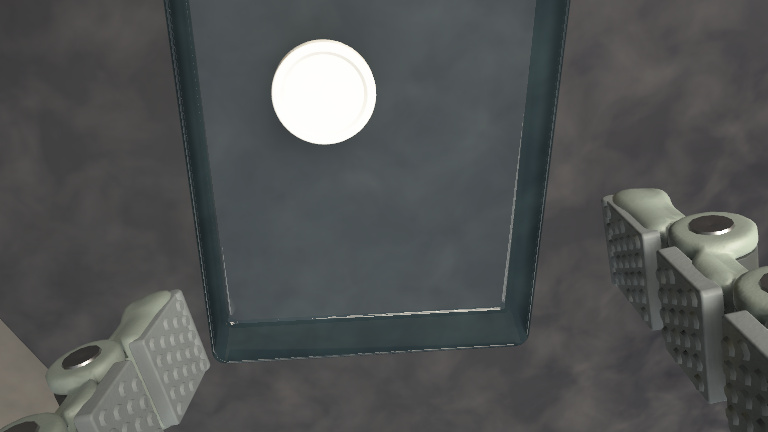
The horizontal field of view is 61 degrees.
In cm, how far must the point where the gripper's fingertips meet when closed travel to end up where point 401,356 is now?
37.4

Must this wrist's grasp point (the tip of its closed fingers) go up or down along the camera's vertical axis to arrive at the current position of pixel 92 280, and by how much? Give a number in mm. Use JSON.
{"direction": "down", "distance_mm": 26}

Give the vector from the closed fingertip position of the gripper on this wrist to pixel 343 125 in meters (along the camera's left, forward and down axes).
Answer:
(0.027, 0.237, -0.073)

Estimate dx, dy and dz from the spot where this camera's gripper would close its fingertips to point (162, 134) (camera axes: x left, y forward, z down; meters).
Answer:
(0.144, 0.267, -0.071)

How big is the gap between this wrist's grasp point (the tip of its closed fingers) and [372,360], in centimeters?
37.4

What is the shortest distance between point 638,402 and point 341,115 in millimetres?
372

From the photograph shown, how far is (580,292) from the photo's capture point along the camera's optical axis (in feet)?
1.647

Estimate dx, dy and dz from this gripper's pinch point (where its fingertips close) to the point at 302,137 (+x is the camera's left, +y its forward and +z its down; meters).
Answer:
(0.051, 0.236, -0.066)

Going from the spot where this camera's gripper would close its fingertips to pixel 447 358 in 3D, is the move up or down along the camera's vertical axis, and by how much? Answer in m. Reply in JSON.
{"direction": "down", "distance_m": 0.094}

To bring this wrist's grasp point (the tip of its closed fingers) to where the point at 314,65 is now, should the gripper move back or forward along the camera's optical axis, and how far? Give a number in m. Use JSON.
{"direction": "forward", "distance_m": 0.220}

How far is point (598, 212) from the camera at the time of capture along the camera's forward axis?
18.61 inches

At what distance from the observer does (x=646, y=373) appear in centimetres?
54.5

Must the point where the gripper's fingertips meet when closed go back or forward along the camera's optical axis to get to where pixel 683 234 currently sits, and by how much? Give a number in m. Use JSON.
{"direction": "back", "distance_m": 0.029}

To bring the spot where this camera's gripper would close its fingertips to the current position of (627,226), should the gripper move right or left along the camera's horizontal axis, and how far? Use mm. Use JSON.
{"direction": "right", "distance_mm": 47}

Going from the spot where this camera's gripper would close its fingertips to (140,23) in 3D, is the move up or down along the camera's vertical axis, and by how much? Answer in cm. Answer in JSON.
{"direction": "up", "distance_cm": 13.3}

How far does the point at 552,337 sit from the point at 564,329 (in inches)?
0.45

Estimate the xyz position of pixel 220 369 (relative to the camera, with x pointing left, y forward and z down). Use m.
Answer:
(0.126, 0.499, 0.118)

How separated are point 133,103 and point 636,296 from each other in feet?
1.152

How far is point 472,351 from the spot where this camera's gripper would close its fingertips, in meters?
0.384

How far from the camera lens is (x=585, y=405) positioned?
1.817ft
